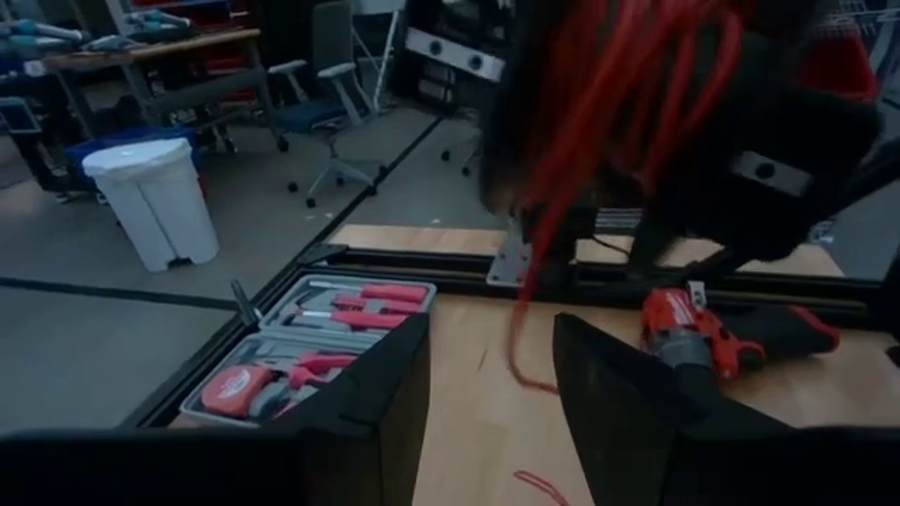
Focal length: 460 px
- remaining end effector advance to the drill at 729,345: 11.1 inches.
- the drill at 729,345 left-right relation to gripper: Right.
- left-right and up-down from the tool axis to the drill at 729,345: 9.9 inches to the right; 6.7 inches down.
